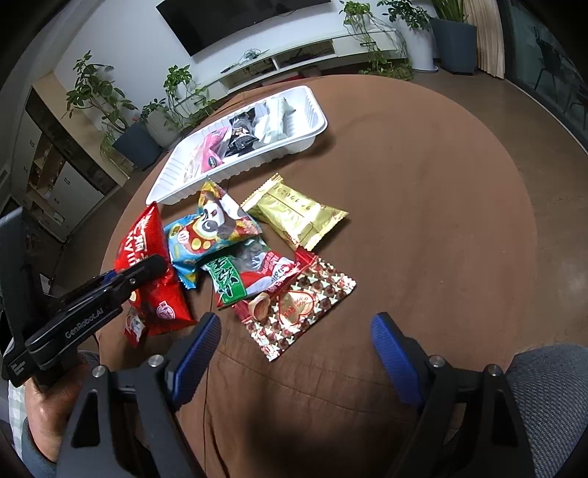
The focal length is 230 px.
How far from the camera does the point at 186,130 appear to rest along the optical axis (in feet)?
6.11

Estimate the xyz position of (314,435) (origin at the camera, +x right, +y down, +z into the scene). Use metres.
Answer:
(0.012, 0.109, 0.103)

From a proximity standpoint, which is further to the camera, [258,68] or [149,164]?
[149,164]

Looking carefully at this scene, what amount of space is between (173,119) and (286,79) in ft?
3.85

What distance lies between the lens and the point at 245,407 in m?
0.13

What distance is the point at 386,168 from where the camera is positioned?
0.19 m

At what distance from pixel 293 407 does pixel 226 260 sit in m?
0.12

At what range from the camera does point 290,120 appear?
298 mm

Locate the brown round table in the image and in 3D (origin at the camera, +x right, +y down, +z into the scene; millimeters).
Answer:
(423,221), at (98, -25, 149)

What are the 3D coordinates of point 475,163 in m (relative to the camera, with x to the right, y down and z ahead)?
(0.178, -0.090, 0.154)

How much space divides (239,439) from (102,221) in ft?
10.07

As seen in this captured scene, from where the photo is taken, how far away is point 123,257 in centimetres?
16.9

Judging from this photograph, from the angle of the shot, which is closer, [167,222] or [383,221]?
[383,221]

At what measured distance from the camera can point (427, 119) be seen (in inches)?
8.17

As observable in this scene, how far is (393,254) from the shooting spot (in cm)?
14.6

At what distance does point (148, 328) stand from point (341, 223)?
215 millimetres

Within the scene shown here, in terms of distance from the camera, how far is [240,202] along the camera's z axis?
238mm

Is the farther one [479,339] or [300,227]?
[300,227]
